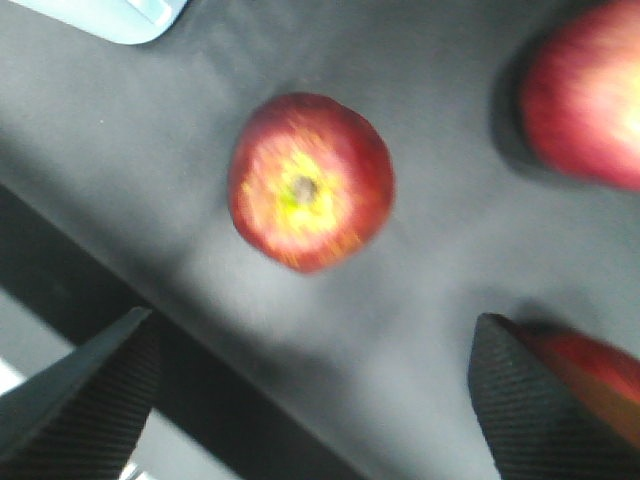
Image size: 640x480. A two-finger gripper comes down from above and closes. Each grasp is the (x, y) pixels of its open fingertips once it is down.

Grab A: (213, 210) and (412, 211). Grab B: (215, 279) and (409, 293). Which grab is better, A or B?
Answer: A

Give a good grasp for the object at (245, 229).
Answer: [[282, 75], [340, 276]]

